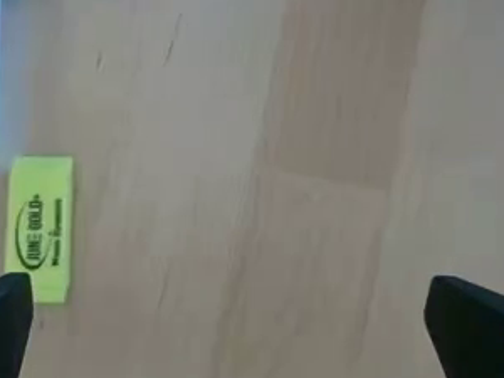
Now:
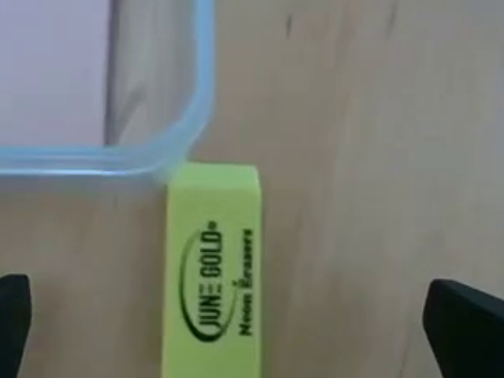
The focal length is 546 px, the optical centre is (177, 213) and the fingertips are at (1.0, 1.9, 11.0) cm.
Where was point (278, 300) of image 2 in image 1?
[81, 244]
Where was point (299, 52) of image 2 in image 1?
[104, 78]
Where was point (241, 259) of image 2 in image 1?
[54, 218]
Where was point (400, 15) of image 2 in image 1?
[175, 49]
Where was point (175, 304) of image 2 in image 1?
[12, 246]
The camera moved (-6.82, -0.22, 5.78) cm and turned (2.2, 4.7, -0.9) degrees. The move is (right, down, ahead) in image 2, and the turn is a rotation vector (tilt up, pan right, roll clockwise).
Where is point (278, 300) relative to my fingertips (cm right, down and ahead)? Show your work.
In image 1: (81, 244)
Lens distortion: small
Corrected for the turn = (81, 244) rotated by (-2.2, -4.7, 0.9) degrees = (33, 264)
Parallax in x = 33 - 278 = -245 px
Pixels from centre = 33 - 177 = -144 px
Depth = (focal length * move right - pixels from centre * move ahead) / parallax = (546 * (-6.82) - (-144) * 5.78) / (-245) = (-3723.72 - (-832.32)) / (-245) = -2891.4 / (-245) = 11.8 cm
Right of the camera = (x - centre x) * depth / focal length = (278 - 177) * 11.8 / 546 = 2.2 cm
Down from the camera = (y - centre y) * depth / focal length = (300 - 213) * 11.8 / 546 = 1.9 cm
From the fingertips = (right, down, depth) - fingertips = (2.2, 1.9, 11.8) - (1.0, 1.9, 11.0) = (1.2, 0.0, 0.8) cm
Is that point where the fingertips would close? maybe
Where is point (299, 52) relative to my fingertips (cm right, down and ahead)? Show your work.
In image 1: (104, 78)
Lens distortion: small
Corrected for the turn = (104, 78) rotated by (-2.2, -4.7, 0.9) degrees = (61, 97)
Parallax in x = 61 - 299 = -238 px
Pixels from centre = 61 - 177 = -116 px
Depth = (focal length * move right - pixels from centre * move ahead) / parallax = (546 * (-6.82) - (-116) * 5.78) / (-238) = (-3723.72 - (-670.48)) / (-238) = -3053.24 / (-238) = 12.8 cm
Right of the camera = (x - centre x) * depth / focal length = (299 - 177) * 12.8 / 546 = 2.9 cm
Down from the camera = (y - centre y) * depth / focal length = (52 - 213) * 12.8 / 546 = -3.8 cm
From the fingertips = (right, down, depth) - fingertips = (2.9, -3.8, 12.8) - (1.0, 1.9, 11.0) = (1.9, -5.7, 1.8) cm
Is that point where the fingertips would close? no
